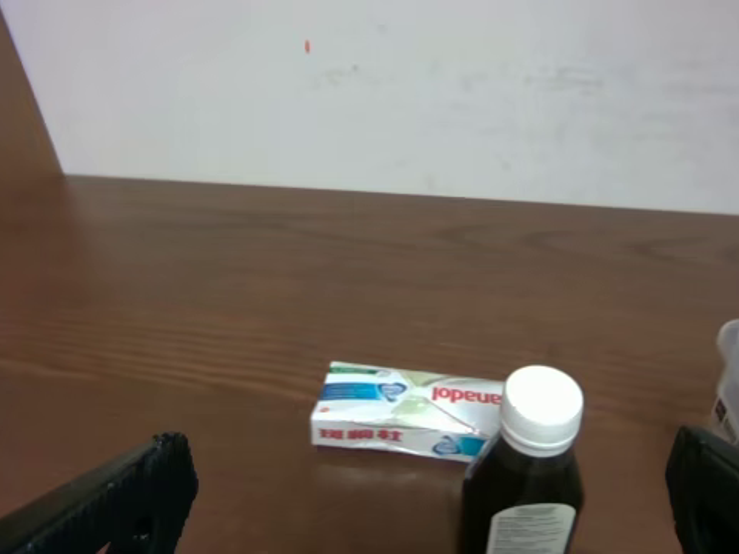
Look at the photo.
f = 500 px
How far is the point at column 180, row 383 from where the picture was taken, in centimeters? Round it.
Roughly 36 cm.
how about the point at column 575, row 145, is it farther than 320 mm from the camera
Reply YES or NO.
YES.
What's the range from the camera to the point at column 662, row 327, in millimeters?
Roughly 383 mm.
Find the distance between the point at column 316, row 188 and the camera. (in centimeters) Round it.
Roughly 65 cm.
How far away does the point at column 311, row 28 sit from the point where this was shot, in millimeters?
Roughly 554 mm.
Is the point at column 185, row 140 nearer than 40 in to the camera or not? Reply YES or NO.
YES.
